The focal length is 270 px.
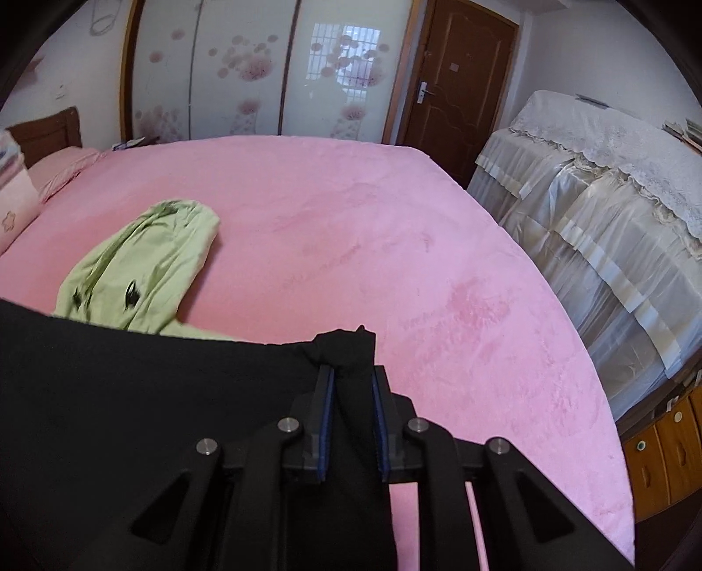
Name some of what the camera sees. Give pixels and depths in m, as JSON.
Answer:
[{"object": "green hood", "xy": [145, 264], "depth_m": 0.263}, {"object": "pink bed", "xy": [351, 229], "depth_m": 0.421}]

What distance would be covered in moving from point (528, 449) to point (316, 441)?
0.767 ft

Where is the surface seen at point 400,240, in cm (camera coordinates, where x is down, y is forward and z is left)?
(-9.6, 41.3, -7.8)

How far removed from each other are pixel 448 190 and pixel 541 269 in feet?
1.731

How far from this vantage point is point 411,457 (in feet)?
0.215

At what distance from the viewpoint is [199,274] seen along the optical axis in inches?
11.70

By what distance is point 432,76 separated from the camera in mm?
1696

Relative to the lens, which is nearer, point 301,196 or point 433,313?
point 433,313

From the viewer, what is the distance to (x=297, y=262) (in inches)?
13.39

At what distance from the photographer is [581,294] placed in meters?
0.665

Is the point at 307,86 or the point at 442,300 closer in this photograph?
the point at 442,300

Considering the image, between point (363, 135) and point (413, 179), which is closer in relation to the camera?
point (413, 179)

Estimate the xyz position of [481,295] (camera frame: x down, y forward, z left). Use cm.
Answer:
(-0.9, 33.8, -17.7)

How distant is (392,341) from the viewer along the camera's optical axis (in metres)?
0.266

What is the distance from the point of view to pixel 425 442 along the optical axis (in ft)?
0.220

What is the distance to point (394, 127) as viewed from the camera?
1.629m

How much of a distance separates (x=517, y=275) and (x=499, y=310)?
0.123 m

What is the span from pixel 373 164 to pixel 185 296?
70.0 centimetres
